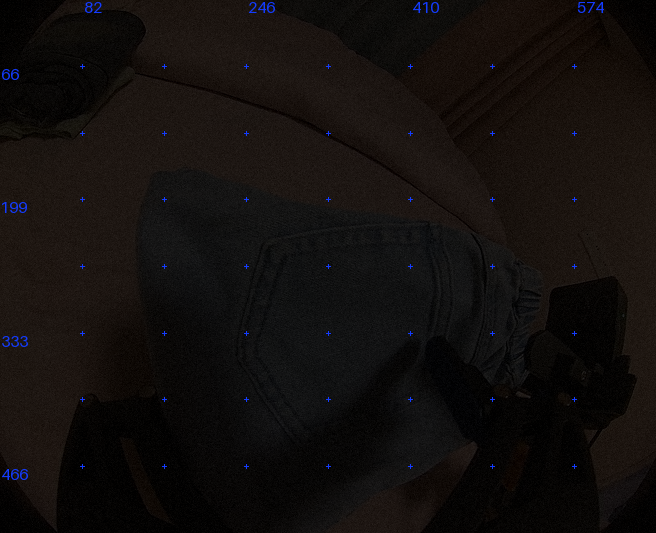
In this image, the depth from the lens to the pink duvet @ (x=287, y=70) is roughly 227 millimeters.
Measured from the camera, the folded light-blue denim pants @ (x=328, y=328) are 88 millimeters away.
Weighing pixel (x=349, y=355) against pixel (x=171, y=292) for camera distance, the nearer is pixel (x=171, y=292).
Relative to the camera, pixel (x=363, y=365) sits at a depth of 94 millimeters.
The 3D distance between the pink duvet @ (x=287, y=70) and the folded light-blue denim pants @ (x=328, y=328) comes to 292 millimeters.
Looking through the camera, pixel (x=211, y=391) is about 68 millimeters away.
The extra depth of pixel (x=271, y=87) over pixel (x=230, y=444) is 165 millimeters.
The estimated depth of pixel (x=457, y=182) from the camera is 413 millimeters.
